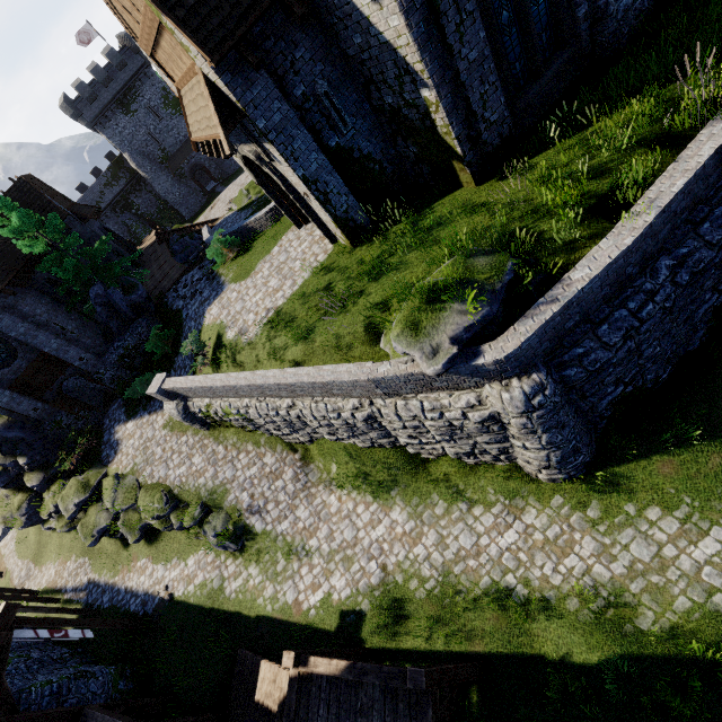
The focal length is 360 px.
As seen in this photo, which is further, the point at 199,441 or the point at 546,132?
the point at 199,441

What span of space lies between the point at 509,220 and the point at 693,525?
7893mm

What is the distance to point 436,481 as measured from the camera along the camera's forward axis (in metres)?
11.0

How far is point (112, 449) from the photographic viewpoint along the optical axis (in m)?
19.7

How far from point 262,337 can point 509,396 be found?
29.0 feet

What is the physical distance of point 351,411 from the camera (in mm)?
10352

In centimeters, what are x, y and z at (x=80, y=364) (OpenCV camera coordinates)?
(-1577, 22, 2031)

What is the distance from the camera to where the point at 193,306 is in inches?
754

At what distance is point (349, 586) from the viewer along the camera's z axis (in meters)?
11.0

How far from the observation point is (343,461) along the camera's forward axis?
41.7ft

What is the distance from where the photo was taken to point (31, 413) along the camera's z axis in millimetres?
20156

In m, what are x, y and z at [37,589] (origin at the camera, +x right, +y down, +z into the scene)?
(-19.29, 13.64, 21.55)

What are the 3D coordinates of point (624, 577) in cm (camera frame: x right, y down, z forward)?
(584, 479, 801)

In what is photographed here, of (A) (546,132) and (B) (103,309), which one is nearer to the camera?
(A) (546,132)

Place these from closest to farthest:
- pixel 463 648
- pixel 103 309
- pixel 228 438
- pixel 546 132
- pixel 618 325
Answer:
pixel 618 325 < pixel 463 648 < pixel 546 132 < pixel 228 438 < pixel 103 309

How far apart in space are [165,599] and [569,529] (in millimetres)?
15590

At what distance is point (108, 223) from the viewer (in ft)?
166

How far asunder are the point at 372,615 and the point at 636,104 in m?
14.6

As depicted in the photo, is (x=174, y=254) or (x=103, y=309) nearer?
(x=103, y=309)

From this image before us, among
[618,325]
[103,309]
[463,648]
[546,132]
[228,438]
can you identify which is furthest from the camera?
[103,309]

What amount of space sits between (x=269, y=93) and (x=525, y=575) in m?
13.6

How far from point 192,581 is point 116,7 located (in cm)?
1941

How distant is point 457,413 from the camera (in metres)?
8.46
